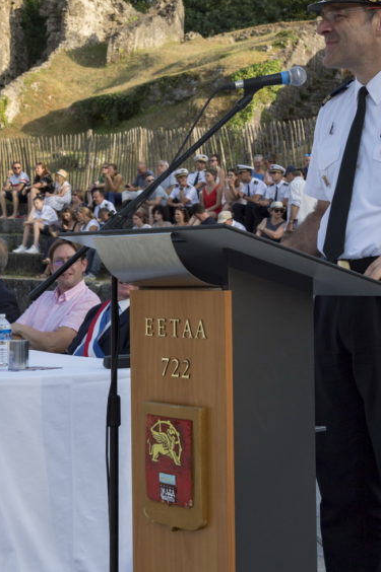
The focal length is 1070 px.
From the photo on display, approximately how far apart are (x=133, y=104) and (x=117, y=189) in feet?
51.6

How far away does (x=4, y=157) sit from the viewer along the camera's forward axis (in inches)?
1151

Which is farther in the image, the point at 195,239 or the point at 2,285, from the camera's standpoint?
the point at 2,285

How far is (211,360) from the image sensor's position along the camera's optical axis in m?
2.24

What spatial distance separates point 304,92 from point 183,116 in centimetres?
419

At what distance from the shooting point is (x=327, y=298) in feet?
9.58

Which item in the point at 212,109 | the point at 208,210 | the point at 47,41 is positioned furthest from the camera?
the point at 47,41

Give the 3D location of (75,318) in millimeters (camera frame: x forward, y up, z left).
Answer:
(5994, -184, 638)

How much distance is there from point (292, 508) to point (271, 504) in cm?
7

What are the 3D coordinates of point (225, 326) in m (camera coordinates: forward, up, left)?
(2.21, -0.08, -0.07)

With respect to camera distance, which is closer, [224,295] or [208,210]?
[224,295]

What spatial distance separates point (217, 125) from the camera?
3289 mm

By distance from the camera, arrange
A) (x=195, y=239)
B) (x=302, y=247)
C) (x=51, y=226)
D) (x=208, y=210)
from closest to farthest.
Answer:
(x=195, y=239) → (x=302, y=247) → (x=208, y=210) → (x=51, y=226)

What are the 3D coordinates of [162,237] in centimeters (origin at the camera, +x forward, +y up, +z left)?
(221, 10, 6)

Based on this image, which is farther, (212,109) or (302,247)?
(212,109)

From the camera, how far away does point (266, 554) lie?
2.33 meters

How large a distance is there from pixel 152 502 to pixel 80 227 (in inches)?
539

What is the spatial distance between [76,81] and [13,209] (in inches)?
775

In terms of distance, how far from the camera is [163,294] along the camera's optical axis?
2.39 meters

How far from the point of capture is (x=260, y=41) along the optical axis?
35247 mm

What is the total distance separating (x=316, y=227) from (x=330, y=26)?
575mm

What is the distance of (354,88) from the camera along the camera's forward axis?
10.0ft

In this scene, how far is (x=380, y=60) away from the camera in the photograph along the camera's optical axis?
9.56 feet
